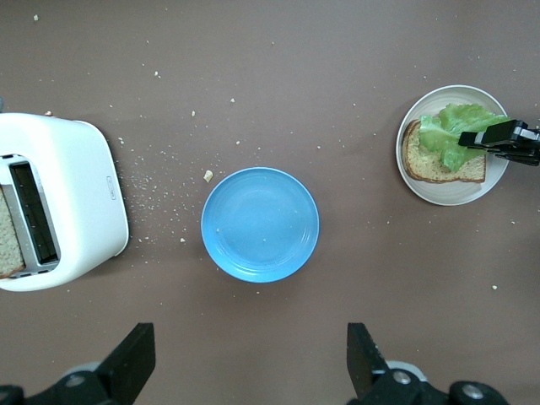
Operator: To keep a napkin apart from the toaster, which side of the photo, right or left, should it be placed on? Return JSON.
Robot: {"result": "right"}
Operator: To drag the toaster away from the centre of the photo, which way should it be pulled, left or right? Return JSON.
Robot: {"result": "left"}
